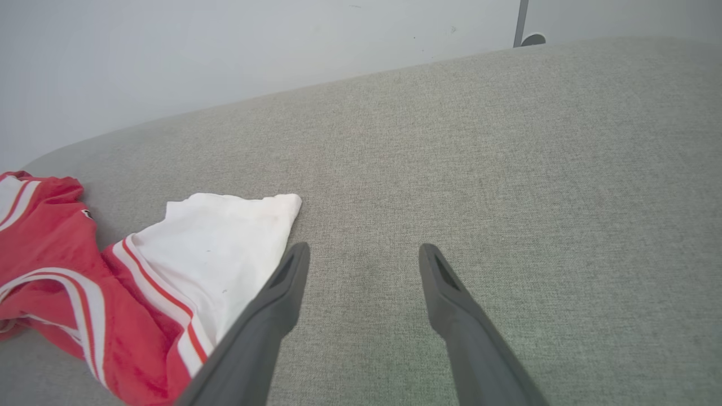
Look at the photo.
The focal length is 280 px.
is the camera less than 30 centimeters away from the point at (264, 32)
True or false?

False

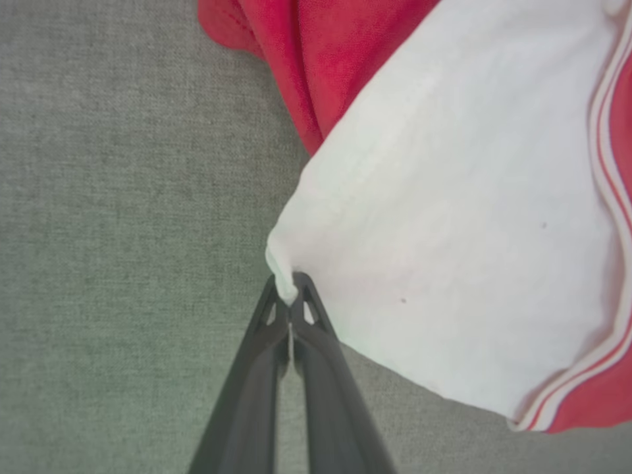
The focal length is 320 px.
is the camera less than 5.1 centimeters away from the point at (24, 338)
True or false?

False

